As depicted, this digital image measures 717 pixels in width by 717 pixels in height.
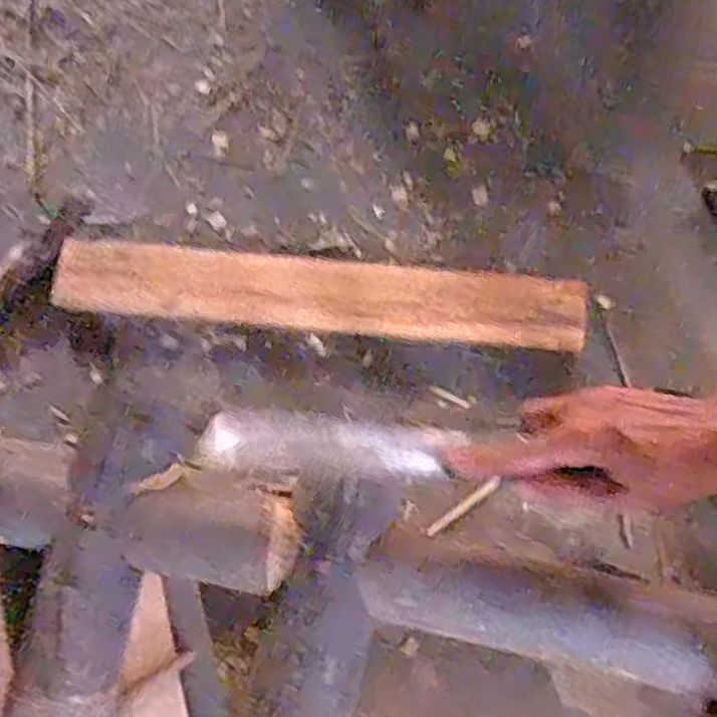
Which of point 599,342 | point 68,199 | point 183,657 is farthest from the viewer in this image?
point 68,199

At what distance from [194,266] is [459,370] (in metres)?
0.444

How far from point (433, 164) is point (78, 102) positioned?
615 millimetres

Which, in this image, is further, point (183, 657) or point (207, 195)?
point (207, 195)

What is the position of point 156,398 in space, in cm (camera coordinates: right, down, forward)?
(-31.4, 6.2, 114.6)

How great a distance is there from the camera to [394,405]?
111.4 centimetres

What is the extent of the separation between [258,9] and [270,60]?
10.0 cm

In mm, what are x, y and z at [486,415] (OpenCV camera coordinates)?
(192, 85, 1109)

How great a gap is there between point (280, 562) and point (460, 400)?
0.648m

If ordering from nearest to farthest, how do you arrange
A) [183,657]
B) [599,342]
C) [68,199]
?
1. [183,657]
2. [599,342]
3. [68,199]

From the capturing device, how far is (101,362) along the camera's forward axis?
1155mm

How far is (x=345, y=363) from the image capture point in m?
1.127

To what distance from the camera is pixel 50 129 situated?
4.093ft

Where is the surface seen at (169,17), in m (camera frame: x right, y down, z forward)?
(-0.335, -0.603, 1.305)

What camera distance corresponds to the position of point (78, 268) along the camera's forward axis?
1160mm

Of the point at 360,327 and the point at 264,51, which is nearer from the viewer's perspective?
the point at 360,327

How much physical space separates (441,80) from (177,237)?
494 mm

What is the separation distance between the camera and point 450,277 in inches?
43.85

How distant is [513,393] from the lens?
1101 mm

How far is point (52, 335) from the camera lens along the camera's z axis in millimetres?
1163

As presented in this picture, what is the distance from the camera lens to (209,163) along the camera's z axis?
124.0cm

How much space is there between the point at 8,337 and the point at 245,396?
389 mm

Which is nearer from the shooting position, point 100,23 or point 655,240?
point 655,240
